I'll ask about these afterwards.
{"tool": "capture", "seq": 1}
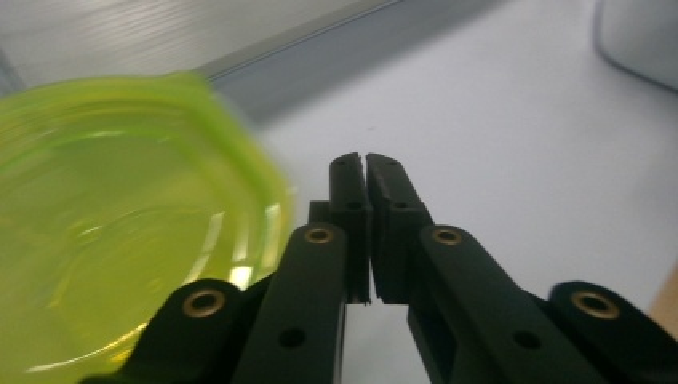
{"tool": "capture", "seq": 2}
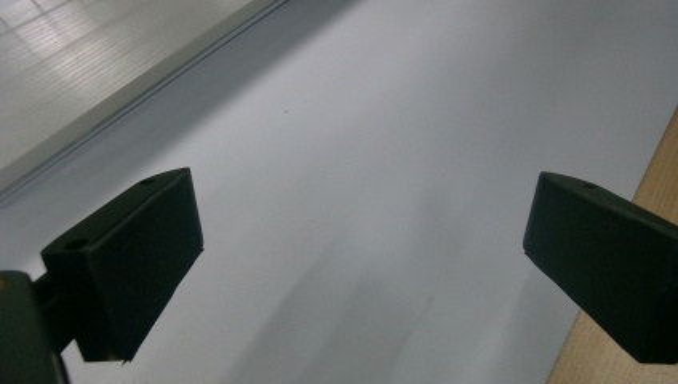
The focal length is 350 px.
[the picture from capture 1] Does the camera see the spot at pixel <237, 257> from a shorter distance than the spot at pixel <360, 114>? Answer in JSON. {"estimate": true}
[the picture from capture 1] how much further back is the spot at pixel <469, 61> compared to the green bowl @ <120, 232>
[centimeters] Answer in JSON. {"estimate_cm": 9.7}
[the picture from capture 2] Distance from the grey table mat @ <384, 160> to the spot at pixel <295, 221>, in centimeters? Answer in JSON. {"estimate_cm": 5.3}
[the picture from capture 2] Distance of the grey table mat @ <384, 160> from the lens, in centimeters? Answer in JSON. {"estimate_cm": 17.1}
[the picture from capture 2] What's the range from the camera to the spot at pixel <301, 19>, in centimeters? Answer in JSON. {"estimate_cm": 24.3}
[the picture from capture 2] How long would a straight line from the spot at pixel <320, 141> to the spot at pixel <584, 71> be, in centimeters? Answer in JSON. {"estimate_cm": 15.7}
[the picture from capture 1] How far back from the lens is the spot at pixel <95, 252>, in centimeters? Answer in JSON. {"estimate_cm": 14.0}
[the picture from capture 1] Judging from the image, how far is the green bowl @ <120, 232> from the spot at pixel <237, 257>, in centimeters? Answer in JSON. {"estimate_cm": 5.1}
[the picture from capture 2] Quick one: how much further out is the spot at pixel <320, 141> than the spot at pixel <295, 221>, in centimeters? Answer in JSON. {"estimate_cm": 2.5}
